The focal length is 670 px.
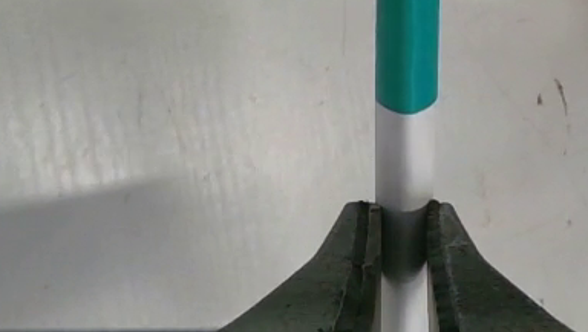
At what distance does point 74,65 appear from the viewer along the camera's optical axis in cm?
19.3

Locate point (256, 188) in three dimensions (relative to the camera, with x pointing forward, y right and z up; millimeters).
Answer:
(220, -11, -7)

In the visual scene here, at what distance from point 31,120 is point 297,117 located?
0.261ft

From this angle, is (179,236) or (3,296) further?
(179,236)

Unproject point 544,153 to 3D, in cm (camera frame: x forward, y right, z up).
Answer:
(28.8, 11.3, 0.5)

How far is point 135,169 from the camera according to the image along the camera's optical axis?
0.662 ft

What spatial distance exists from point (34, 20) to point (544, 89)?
0.678 ft

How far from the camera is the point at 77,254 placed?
0.639 ft

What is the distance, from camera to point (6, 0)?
0.185 meters

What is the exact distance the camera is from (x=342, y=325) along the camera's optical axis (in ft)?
0.270

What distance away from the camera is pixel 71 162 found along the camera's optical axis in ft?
0.634

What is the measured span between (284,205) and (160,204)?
0.134 ft

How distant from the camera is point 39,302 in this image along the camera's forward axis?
0.190m

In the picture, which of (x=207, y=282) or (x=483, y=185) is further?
(x=483, y=185)

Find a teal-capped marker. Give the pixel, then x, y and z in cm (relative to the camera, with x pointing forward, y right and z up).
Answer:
(408, 54), at (11.8, 2.1, 2.0)

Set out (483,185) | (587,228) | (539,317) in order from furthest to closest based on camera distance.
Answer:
(587,228) > (483,185) > (539,317)

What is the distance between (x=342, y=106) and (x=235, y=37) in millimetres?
45

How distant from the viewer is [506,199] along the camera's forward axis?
0.276 metres
